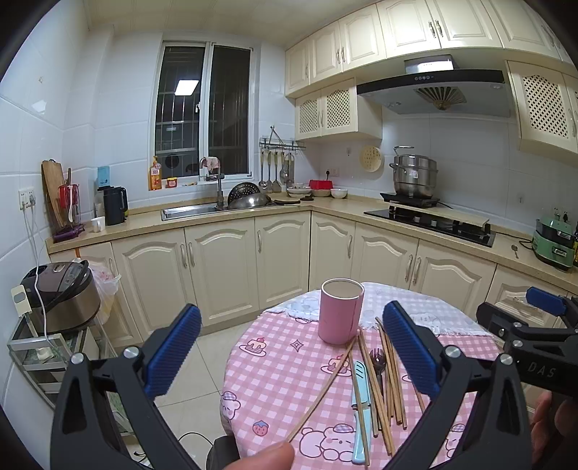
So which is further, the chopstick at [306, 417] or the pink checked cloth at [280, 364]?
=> The pink checked cloth is further.
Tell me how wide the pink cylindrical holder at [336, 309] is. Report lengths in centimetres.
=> My estimate is 7.6 centimetres.
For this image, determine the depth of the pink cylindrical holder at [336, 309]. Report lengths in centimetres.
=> Around 37.5 centimetres.
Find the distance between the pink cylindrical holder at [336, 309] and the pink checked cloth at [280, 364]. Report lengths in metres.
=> The distance is about 0.140 metres.
